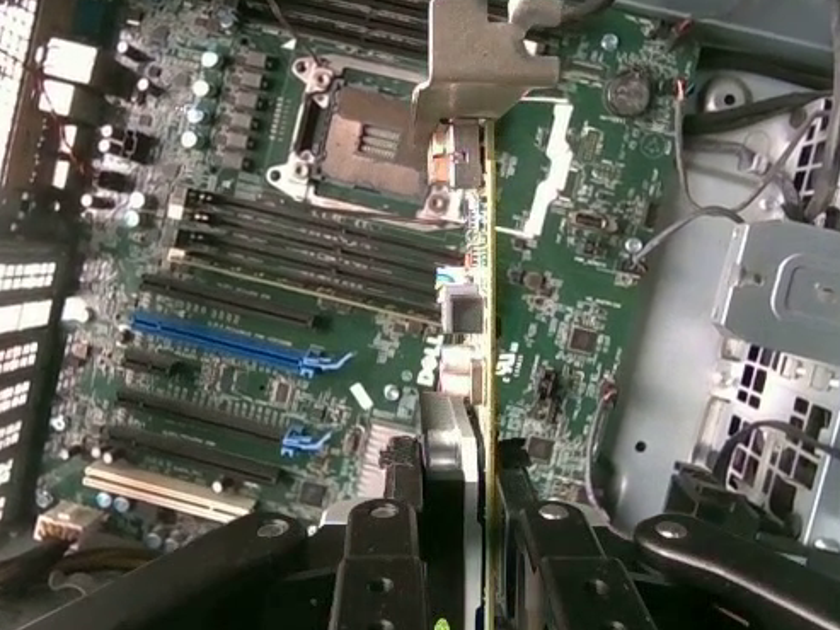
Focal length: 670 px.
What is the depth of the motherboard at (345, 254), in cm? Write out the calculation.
Physical size ≈ 28.5 cm
Edge pixels: (83, 228), (639, 285)
Size in pixels = √((639 - 83)² + (285 - 228)²) = 559 px
Distance = focal length · physical size / size in pixels = 670 · 28.5 / 559 = 34.2 cm
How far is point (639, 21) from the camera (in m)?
0.33
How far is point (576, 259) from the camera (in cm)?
33.4
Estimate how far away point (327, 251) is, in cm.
33.6
